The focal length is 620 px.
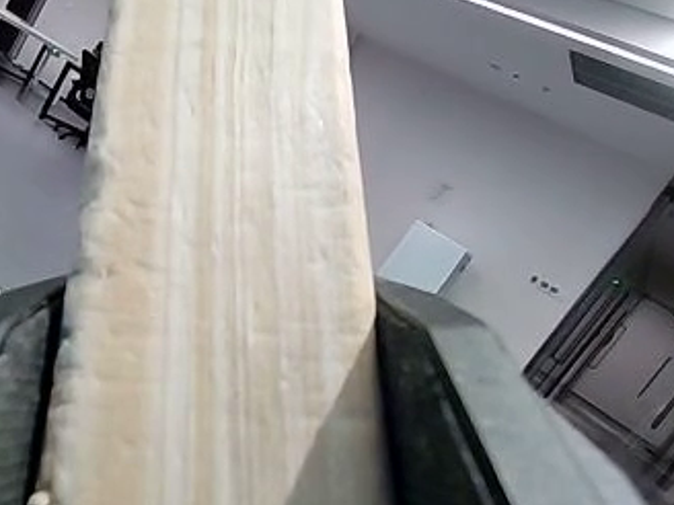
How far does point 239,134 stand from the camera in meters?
0.092

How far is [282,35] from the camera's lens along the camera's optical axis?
103 millimetres

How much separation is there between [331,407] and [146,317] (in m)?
0.026

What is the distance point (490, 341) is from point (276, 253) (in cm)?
2.9

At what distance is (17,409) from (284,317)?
3.4 cm

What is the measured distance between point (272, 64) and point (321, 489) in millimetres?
64

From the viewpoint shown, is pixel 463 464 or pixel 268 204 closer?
pixel 463 464

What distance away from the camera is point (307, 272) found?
0.085 m

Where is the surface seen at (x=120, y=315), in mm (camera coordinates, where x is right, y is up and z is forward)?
(-27, -8, 75)

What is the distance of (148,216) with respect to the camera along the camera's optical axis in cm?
8.2

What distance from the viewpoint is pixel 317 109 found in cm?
9.8

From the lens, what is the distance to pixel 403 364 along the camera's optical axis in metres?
0.077

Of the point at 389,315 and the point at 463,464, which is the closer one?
the point at 463,464

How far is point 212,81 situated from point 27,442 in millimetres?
59

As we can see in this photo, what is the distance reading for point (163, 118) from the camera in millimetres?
90

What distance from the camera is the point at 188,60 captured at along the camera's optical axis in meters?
0.096

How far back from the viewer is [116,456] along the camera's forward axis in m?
0.068

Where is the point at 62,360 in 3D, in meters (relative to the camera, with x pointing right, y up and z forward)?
(-0.034, -0.013, 0.072)

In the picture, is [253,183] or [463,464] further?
[253,183]

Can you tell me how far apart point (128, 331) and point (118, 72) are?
0.042 metres

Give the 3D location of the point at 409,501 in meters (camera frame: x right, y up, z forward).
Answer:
(0.008, -0.028, 0.071)
